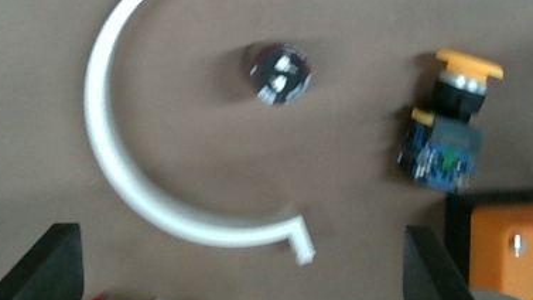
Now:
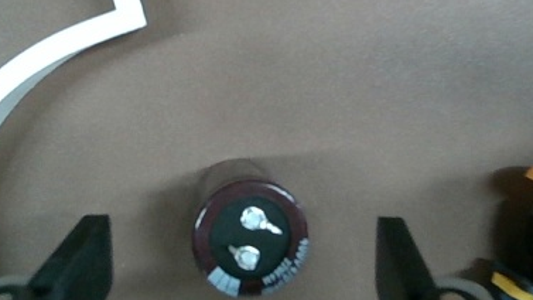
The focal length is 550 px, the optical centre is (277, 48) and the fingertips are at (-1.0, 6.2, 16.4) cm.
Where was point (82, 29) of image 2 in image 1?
out of view
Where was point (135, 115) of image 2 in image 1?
[208, 12]
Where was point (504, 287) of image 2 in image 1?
[417, 117]
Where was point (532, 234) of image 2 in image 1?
[435, 88]
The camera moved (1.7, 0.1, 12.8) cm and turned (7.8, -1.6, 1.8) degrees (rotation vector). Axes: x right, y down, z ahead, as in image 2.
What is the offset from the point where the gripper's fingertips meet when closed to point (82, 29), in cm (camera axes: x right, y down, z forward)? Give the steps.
In image 1: out of view, so can't triangulate
Depth by eye ≈ 16.1 cm
Right of the camera = (x - centre x) * depth / focal length = (82 - 277) * 16.1 / 550 = -5.7 cm
Down from the camera = (y - centre y) * depth / focal length = (29 - 48) * 16.1 / 550 = -0.6 cm
From the fingertips = (right, down, depth) - fingertips = (-5.7, -0.6, 16.1) - (-1.0, 6.2, 16.4) = (-4.7, -6.8, -0.3) cm
Between the fingers? no
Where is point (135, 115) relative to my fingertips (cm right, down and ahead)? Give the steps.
In image 1: (208, 12)
Lens distortion: small
Corrected for the turn = (208, 12) rotated by (-7.8, 1.6, -1.8) degrees = (224, 89)
Disparity in x = 224 - 135 = 89 px
Pixels from centre = 224 - 277 = -53 px
Depth = (focal length * move right - pixels from centre * move ahead) / disparity = (550 * 1.7 - (-53) * 12.8) / 89 = (935 - (-678.4)) / 89 = 1613.4 / 89 = 18.1 cm
Right of the camera = (x - centre x) * depth / focal length = (135 - 277) * 18.1 / 550 = -4.7 cm
Down from the camera = (y - centre y) * depth / focal length = (115 - 48) * 18.1 / 550 = 2.2 cm
From the fingertips = (right, down, depth) - fingertips = (-4.7, 2.2, 18.1) - (-1.0, 6.2, 16.4) = (-3.7, -4.0, 1.7) cm
Between the fingers? no
